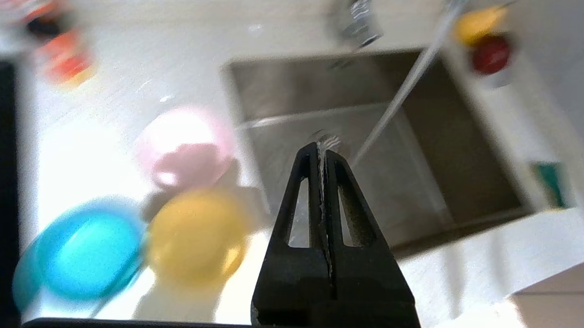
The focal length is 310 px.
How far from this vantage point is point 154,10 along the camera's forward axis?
1.742ft

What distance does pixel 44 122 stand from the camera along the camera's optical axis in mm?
432

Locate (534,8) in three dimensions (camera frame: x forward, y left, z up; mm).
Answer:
(658, -509, 326)

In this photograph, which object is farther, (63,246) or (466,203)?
(466,203)

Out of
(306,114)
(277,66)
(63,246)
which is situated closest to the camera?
(63,246)

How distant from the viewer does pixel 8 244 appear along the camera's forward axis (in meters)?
0.365

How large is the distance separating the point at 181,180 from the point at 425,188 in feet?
2.101

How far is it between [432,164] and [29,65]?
33.88 inches

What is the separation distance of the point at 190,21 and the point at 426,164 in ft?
2.186

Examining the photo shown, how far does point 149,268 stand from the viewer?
1.160 ft

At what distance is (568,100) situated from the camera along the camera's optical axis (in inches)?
24.77

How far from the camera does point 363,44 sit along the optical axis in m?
0.588

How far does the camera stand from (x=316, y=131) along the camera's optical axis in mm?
818

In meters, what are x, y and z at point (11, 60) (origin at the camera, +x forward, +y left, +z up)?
(0.457, 0.419, 0.155)

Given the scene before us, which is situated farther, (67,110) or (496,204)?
(496,204)

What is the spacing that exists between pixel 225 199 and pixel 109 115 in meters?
0.225

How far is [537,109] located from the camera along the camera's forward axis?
67.0 centimetres

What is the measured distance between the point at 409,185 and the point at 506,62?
34.7cm

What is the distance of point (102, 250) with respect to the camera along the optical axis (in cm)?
38.4

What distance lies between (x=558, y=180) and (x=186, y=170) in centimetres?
69.3

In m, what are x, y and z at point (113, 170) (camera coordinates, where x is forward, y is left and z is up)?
(0.429, 0.250, -0.009)

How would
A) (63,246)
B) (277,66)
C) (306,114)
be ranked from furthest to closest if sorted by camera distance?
(306,114), (277,66), (63,246)

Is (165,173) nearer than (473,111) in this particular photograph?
Yes
